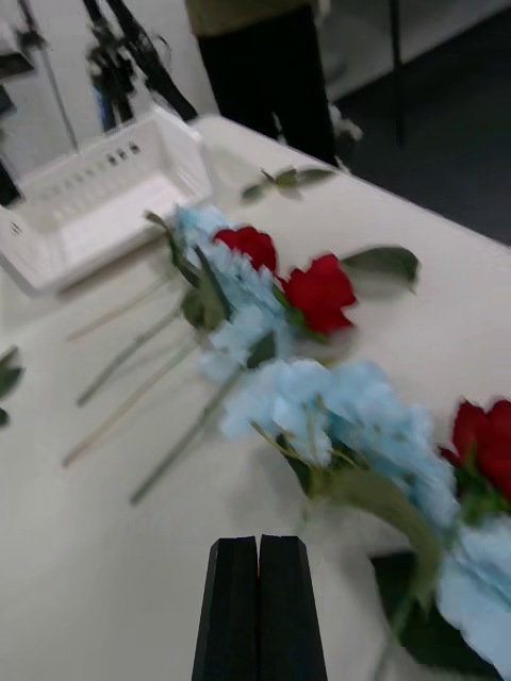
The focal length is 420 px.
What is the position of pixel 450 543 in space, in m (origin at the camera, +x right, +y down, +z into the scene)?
(0.133, 0.134, 0.275)

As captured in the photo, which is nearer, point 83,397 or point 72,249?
point 83,397

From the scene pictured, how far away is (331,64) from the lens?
1863 mm

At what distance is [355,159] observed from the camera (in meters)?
2.13

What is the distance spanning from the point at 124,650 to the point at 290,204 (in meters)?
0.59

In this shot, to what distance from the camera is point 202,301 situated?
0.49 metres

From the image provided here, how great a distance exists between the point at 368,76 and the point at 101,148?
2466 mm

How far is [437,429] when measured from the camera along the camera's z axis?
1.168 feet

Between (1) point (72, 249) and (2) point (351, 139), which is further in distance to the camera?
(2) point (351, 139)

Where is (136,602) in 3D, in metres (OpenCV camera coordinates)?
(-0.093, 0.214, 0.340)

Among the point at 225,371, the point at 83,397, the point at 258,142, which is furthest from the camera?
the point at 258,142

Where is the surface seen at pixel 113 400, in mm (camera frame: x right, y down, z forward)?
(-163, 70, 499)

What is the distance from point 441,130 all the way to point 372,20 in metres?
0.94

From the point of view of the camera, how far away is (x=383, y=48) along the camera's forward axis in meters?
2.55

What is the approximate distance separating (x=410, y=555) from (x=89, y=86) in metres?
2.39

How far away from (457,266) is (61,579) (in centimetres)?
51.0

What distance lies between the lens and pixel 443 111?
216.4 cm

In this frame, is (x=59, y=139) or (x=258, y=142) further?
(x=59, y=139)

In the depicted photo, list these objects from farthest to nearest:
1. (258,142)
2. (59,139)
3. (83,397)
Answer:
1. (59,139)
2. (258,142)
3. (83,397)

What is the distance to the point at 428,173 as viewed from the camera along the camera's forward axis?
6.084 ft

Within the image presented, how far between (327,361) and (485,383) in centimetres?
14.3

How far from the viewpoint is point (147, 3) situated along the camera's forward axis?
1.92 m

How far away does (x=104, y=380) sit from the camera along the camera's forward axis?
52.6 cm
